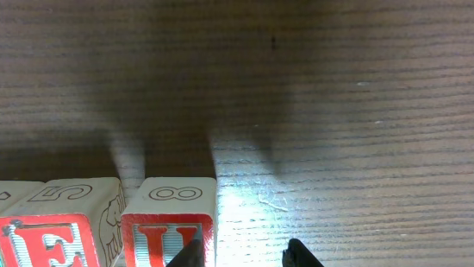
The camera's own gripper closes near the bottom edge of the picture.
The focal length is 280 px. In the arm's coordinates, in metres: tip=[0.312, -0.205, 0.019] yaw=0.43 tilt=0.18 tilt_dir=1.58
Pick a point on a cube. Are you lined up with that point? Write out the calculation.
Cube: at (171, 214)
Going straight down, the gripper lands at: (233, 212)
Gap right in the picture ≈ -0.022 m
Gap up in the picture ≈ 0.014 m
Picture right, in the arm's axes = (cos(yaw), sin(yaw)) = (cos(0.43), sin(0.43)) = (0.909, 0.417)
Picture up, in the arm's axes = (-sin(yaw), cos(yaw)) = (-0.417, 0.909)
Move = gap right · picture right + gap up · picture up = -0.022 · (0.909, 0.417) + 0.014 · (-0.417, 0.909) = (-0.026, 0.004) m
New position = tip + move = (0.312, -0.205) + (-0.026, 0.004) = (0.286, -0.201) m
Distance to move = √((-0.026)² + 0.004²) = 0.026 m
Lined up (within 0.02 m)? 0.026 ≥ 0.02, so no
